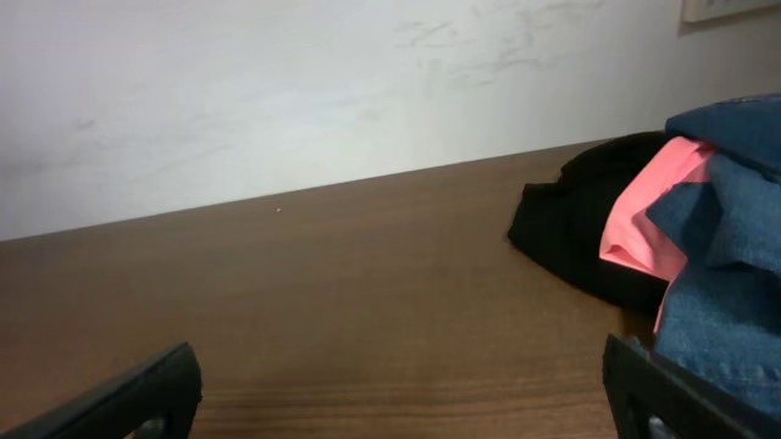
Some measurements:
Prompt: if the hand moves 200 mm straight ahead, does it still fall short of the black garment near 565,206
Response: Yes

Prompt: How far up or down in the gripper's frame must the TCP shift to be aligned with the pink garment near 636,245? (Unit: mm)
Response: 70 mm down

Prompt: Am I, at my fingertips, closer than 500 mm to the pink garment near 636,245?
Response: Yes

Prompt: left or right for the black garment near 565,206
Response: Right

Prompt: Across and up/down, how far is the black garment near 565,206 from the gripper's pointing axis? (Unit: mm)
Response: 169 mm right and 76 mm down

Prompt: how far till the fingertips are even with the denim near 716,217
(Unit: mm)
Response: Approx. 164 mm

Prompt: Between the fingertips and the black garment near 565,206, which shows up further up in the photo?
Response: The black garment near 565,206

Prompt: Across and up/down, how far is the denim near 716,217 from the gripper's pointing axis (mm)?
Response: 216 mm right and 35 mm down

